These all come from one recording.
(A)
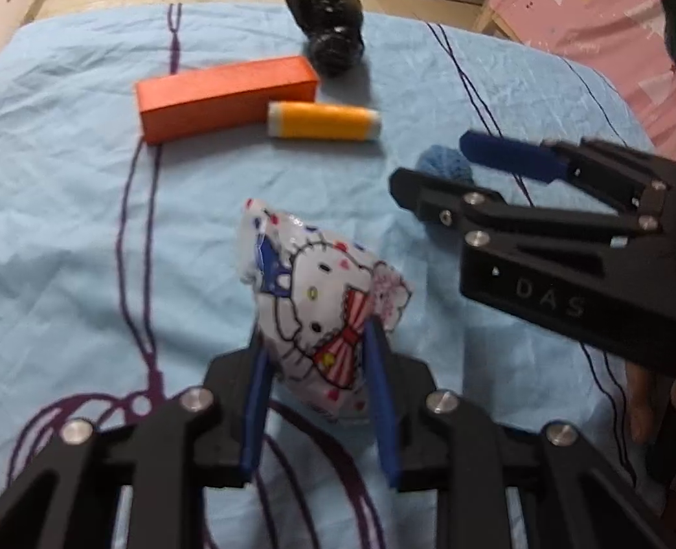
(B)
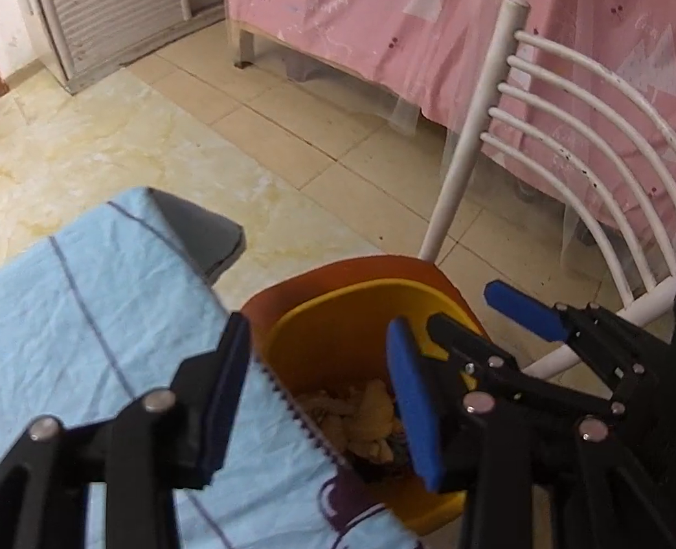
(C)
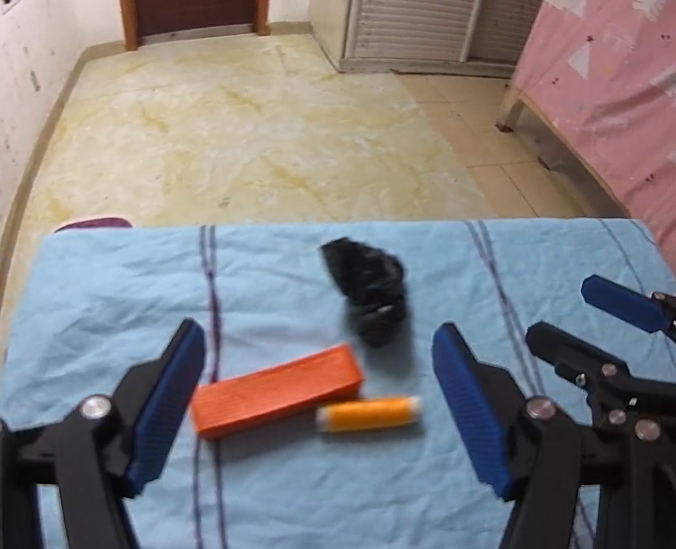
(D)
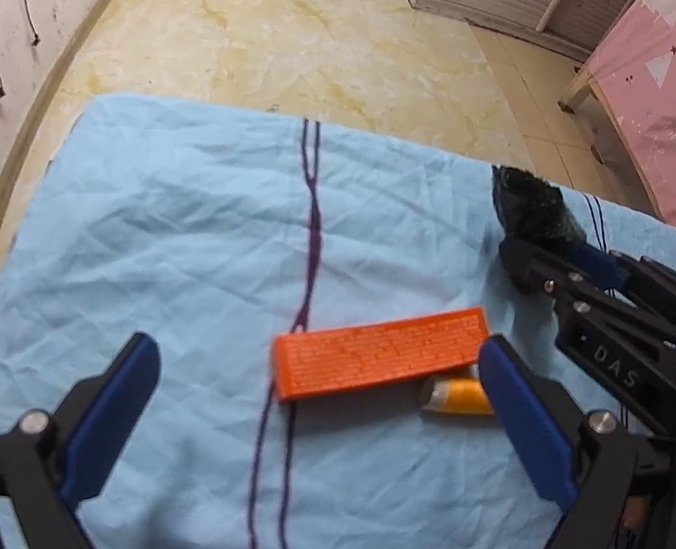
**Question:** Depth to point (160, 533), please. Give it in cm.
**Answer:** 12.0 cm

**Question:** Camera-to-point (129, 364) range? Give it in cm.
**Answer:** 9.2 cm

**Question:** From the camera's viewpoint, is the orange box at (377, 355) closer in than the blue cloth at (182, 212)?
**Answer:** yes

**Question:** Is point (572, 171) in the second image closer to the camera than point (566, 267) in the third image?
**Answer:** no

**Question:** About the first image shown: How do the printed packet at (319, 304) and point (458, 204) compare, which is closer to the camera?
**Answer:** the printed packet at (319, 304)

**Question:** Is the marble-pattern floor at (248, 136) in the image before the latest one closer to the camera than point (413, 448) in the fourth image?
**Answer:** no

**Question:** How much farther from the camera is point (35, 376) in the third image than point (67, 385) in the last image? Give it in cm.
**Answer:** 5.3 cm

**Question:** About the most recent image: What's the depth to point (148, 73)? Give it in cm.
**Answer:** 114.5 cm

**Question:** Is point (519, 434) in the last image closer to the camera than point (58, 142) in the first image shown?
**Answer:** yes

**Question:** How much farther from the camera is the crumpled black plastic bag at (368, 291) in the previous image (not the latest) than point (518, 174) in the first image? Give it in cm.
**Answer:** 4.4 cm

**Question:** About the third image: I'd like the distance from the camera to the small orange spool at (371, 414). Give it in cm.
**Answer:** 20.3 cm

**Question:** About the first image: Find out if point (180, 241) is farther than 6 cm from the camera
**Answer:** yes

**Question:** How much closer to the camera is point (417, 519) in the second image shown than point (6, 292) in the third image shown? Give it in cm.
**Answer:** 70.5 cm

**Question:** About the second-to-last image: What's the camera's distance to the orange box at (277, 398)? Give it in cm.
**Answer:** 19.4 cm

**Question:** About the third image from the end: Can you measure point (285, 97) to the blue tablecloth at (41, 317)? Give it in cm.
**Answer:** 152.6 cm

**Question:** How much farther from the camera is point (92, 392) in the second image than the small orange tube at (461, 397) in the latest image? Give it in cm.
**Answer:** 4.1 cm

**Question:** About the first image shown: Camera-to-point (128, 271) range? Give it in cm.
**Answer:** 14.0 cm

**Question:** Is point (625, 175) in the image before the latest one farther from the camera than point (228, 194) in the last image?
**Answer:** yes

